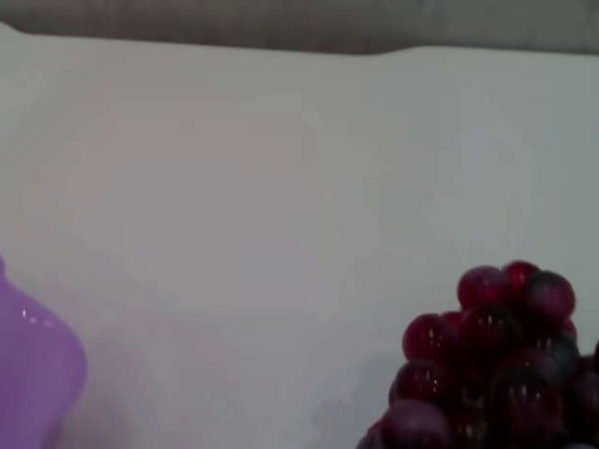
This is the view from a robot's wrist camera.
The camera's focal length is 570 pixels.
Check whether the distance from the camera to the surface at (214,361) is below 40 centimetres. Yep.
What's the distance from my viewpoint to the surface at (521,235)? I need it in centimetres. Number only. 30.8
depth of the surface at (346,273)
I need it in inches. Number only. 11.4
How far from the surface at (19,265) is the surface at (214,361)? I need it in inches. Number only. 5.0
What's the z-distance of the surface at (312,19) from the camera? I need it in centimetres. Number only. 50.1
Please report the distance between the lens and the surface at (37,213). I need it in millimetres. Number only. 338
